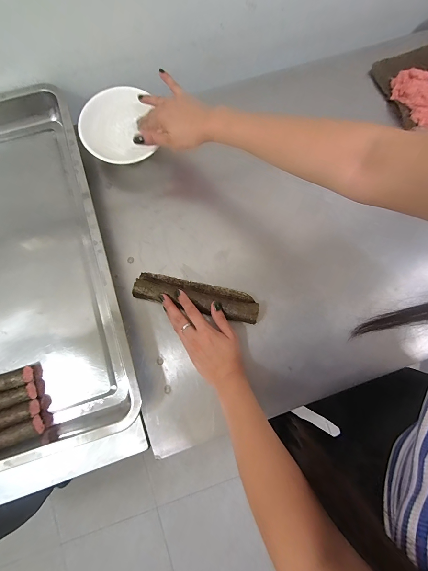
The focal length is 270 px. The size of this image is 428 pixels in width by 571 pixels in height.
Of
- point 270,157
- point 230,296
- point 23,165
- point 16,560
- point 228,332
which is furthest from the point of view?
point 16,560

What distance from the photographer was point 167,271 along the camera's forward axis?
1.518 feet

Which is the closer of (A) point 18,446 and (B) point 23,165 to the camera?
(A) point 18,446

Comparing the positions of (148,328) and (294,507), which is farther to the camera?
(148,328)

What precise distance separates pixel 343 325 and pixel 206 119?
1.225 feet

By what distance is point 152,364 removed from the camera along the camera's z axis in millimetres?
432

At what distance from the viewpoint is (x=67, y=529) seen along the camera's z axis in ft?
3.558

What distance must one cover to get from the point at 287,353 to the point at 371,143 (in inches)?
12.22

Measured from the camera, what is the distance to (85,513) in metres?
1.093

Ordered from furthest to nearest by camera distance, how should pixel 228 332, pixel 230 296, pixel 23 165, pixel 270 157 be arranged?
pixel 23 165
pixel 230 296
pixel 228 332
pixel 270 157

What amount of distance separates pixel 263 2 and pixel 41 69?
40.8 cm

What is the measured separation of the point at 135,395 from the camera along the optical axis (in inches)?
14.92

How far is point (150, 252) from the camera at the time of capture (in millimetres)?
472

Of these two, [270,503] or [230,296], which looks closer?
[270,503]

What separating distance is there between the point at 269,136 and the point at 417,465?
34.9cm

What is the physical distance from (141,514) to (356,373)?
117.3 cm

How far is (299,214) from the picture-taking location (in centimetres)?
51.9

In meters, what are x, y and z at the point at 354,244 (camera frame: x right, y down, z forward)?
(0.255, -0.075, 0.484)

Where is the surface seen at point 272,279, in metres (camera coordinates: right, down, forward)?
(0.104, -0.011, 0.478)

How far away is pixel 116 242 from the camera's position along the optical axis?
466mm

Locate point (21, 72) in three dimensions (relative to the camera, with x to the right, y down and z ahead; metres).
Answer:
(-0.333, -0.368, 0.464)

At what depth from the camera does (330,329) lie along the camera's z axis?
440 millimetres

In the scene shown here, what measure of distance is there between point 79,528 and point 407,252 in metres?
1.496
